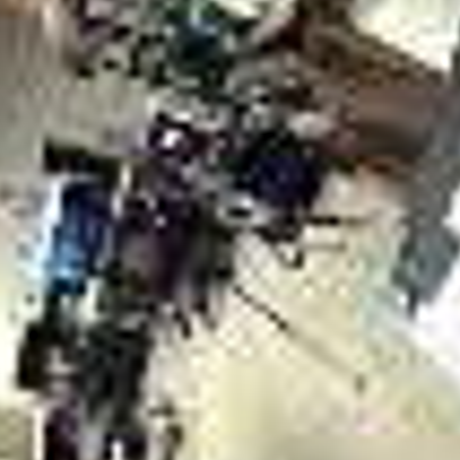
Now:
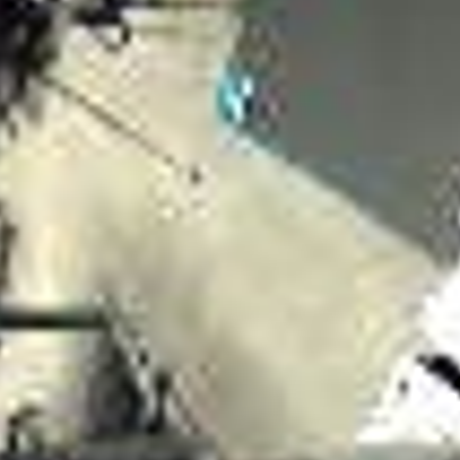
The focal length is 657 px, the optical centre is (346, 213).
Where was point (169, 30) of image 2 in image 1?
[342, 246]
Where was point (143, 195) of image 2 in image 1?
[309, 400]
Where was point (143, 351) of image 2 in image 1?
out of view
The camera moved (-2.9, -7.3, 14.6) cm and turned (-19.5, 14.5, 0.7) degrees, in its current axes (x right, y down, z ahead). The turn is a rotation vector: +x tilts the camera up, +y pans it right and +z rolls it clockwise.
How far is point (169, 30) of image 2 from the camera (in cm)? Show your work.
In image 1: (342, 246)
Lens distortion: too large to triangulate
Depth by eye ≈ 263.0 cm
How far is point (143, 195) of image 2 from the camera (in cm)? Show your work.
In image 1: (309, 400)
Lens distortion: too large to triangulate
Depth by eye ≈ 268.3 cm
